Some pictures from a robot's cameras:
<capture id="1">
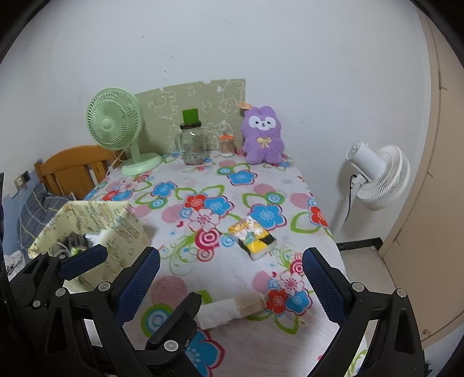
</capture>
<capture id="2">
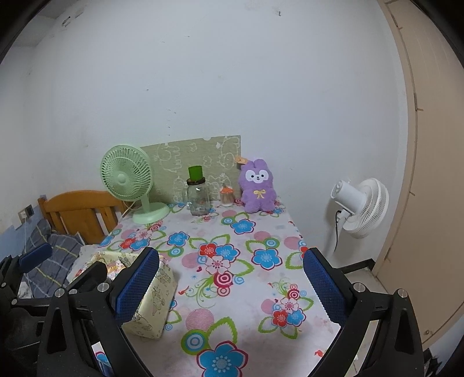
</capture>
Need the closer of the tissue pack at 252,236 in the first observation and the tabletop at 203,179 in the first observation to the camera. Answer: tissue pack
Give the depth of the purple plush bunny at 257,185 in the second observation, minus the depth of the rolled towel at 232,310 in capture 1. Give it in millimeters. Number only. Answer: 480
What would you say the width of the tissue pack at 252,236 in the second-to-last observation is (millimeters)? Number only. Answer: 50
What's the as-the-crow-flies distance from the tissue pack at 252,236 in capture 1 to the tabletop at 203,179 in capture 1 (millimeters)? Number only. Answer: 275
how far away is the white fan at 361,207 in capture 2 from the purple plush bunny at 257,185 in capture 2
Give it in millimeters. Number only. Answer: 477
